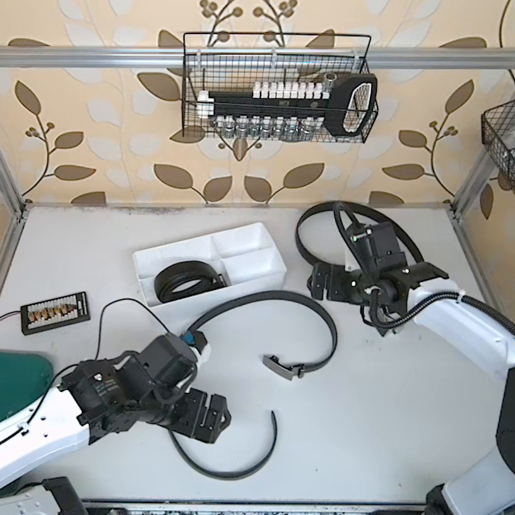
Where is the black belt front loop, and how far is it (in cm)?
(170, 283), 95.2 cm
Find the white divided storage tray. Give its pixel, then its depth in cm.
(246, 255), 104.5 cm
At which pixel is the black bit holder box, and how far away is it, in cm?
(57, 312), 100.3 cm
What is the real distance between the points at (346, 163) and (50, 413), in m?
0.92
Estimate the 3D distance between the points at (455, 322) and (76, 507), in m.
0.57
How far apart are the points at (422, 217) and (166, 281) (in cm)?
68.8
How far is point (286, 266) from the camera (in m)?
1.01
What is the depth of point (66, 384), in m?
0.53
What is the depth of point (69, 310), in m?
1.01
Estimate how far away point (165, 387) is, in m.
0.59
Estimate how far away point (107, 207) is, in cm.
124.1
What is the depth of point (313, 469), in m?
0.83
